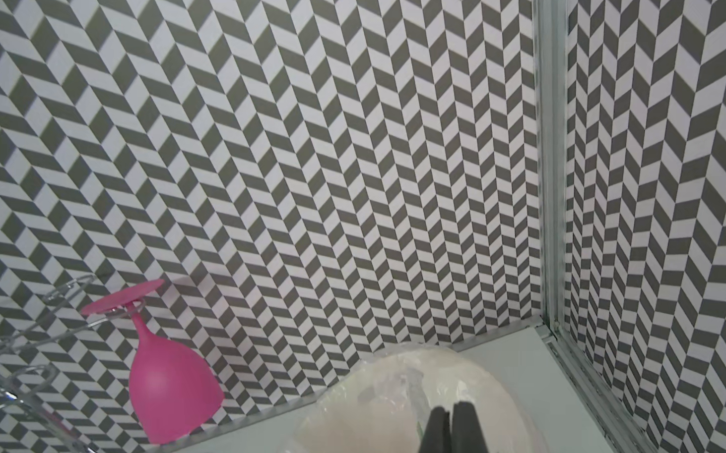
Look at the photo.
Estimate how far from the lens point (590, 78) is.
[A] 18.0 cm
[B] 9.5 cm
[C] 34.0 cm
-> [C]
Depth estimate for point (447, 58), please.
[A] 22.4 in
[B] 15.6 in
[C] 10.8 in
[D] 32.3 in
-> [B]
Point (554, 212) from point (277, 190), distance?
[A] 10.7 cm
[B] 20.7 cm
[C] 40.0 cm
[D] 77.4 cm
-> [C]
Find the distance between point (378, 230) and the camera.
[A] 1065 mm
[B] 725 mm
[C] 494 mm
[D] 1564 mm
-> [C]
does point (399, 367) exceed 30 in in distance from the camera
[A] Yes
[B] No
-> [B]
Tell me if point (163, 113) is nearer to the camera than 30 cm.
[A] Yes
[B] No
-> [B]
